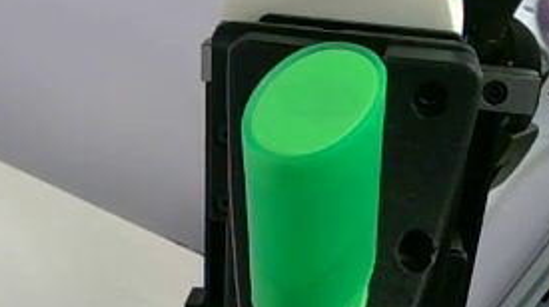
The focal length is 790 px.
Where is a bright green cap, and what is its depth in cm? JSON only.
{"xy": [314, 114], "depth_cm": 9.1}
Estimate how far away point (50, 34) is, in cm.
76.3
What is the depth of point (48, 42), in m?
0.766
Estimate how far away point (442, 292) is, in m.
0.202
